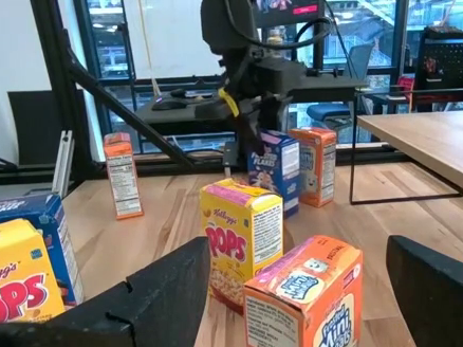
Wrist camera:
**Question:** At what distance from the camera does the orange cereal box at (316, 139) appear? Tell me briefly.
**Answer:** Somewhere near 0.536 metres.

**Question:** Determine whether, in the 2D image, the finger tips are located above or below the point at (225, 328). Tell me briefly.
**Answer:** In the 2D image, the finger tips are above the point at (225, 328).

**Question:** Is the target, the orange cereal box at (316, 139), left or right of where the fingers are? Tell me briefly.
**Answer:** Right for the orange cereal box at (316, 139).

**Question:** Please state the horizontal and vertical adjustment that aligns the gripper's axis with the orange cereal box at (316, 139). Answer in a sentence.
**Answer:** It's 0.062 metres right and 0.057 metres down.

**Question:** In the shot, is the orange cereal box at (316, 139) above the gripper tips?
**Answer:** Yes.

